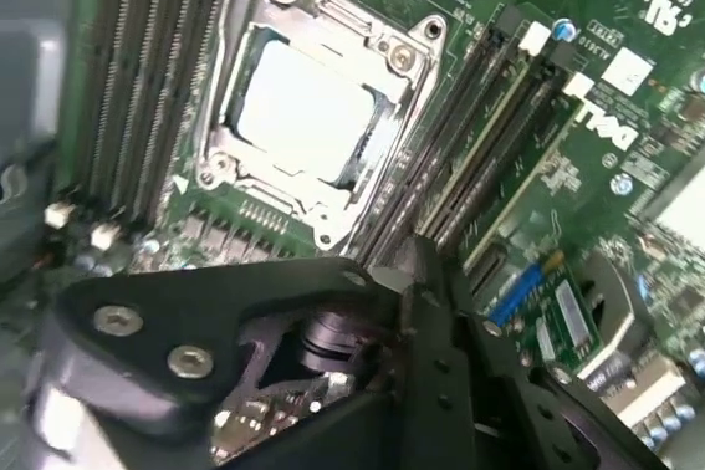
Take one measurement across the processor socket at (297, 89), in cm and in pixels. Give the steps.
Real span ≈ 7.4 cm
Edge pixels: (219, 48), (399, 143)
Span in the image = √((399 − 219)² + (143 − 48)²) = 204 px
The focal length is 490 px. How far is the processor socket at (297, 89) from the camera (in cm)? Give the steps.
Depth = focal length × real span / span in the image = 490 × 7.4 / 204 = 17.8 cm
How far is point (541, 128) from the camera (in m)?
0.173
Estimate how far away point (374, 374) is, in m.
0.111
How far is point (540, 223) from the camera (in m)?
0.206
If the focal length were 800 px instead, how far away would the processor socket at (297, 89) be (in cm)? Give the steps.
Depth = focal length × real span / span in the image = 800 × 7.4 / 204 = 29.0 cm
